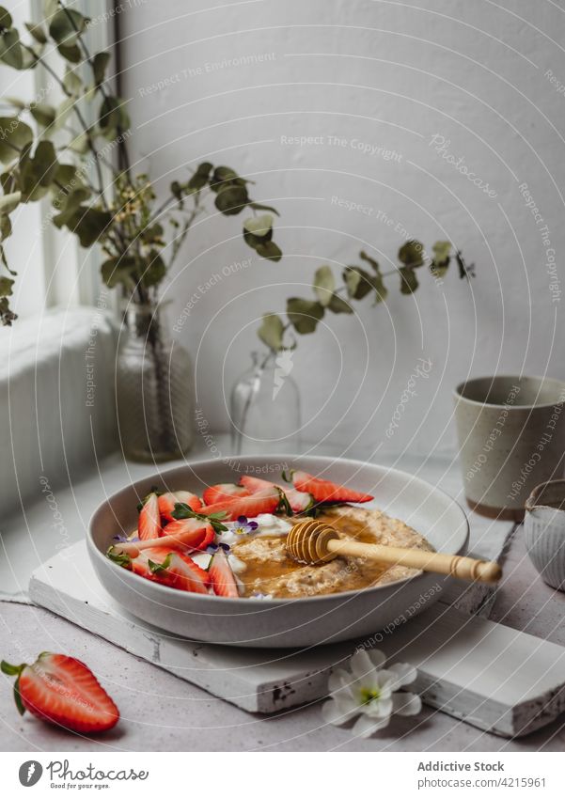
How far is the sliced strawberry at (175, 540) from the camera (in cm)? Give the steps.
Opposite edges: (109, 556), (211, 524)
True span ~ 8.1 cm
Span in the image = sqrt((211 - 109)**2 + (556 - 524)**2) = 107 px
Focal length ~ 920 px
Distance from the camera = focal length * true span / span in the image = 920 * 8.1 / 107 = 69.6 cm
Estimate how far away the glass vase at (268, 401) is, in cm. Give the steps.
Opposite edges: (264, 350), (264, 448)
True span ~ 10.9 cm
Span in the image = 448 - 350 = 98 px
Distance from the camera = focal length * true span / span in the image = 920 * 10.9 / 98 = 102.3 cm
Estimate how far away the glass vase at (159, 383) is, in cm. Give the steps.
Opposite edges: (148, 307), (154, 461)
True span ~ 17.1 cm
Span in the image = sqrt((154 - 148)**2 + (461 - 307)**2) = 154 px
Distance from the camera = focal length * true span / span in the image = 920 * 17.1 / 154 = 102.2 cm
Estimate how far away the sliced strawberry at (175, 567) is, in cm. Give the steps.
Opposite edges: (132, 561), (210, 584)
True span ~ 5.5 cm
Span in the image = sqrt((210 - 132)**2 + (584 - 561)**2) = 81 px
Distance from the camera = focal length * true span / span in the image = 920 * 5.5 / 81 = 62.5 cm
